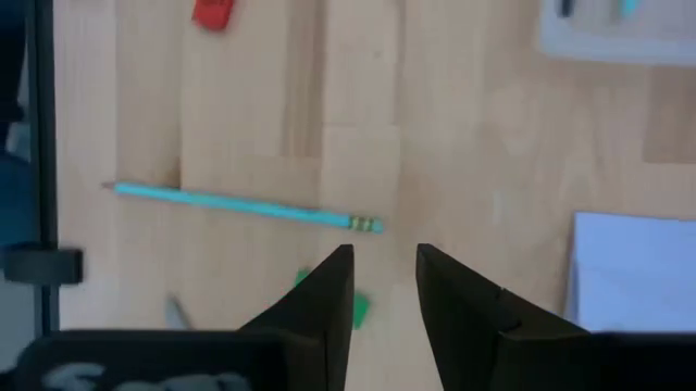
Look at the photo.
sensor-to-pixel 62,58 distance:
23.5cm
pixel 66,180 camera distance:
24.1cm
Euclidean distance pixel 75,114 to pixel 188,310:
15.4cm
